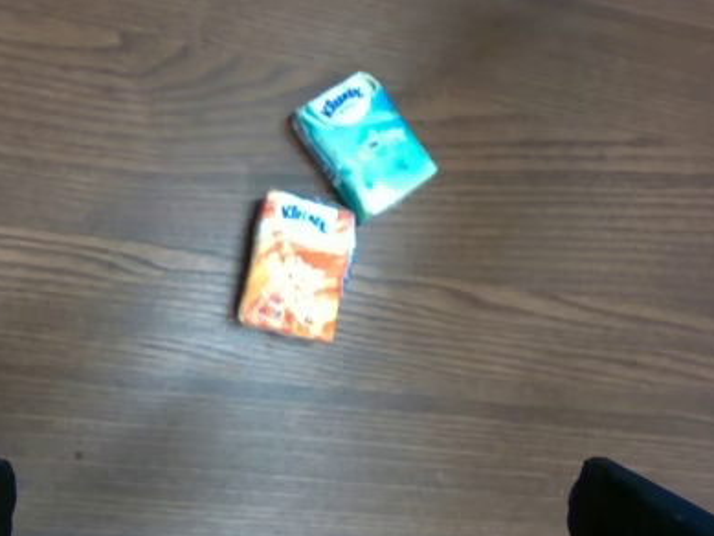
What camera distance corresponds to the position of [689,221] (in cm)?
44.7

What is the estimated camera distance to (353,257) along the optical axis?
35.9cm

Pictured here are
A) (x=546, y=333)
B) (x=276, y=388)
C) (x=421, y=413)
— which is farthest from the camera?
(x=546, y=333)

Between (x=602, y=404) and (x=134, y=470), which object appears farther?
(x=602, y=404)

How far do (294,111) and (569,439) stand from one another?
26.8 cm

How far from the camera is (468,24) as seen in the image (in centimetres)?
40.9

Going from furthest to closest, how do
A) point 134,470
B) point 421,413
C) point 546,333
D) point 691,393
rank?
point 691,393 → point 546,333 → point 421,413 → point 134,470

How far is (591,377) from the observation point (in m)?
0.40

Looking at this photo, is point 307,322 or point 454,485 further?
point 454,485

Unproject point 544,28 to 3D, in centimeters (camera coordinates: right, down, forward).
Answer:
(12.7, -16.5, 42.9)

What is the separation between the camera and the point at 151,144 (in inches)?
12.92

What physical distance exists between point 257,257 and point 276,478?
0.12m

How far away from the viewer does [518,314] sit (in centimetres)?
39.2

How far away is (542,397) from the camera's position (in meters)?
0.39

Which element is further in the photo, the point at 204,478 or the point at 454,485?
the point at 454,485

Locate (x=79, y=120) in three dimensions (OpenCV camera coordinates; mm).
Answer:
(-155, -83, 317)

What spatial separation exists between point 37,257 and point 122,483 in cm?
12.8

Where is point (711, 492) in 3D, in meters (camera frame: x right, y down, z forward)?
(0.233, 0.150, 0.422)

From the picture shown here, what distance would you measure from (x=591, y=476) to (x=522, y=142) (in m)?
0.34

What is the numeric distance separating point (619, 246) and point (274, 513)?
28.5 centimetres

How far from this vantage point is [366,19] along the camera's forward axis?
1.260 ft

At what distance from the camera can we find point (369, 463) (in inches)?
13.65

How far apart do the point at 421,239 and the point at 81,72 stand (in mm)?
222
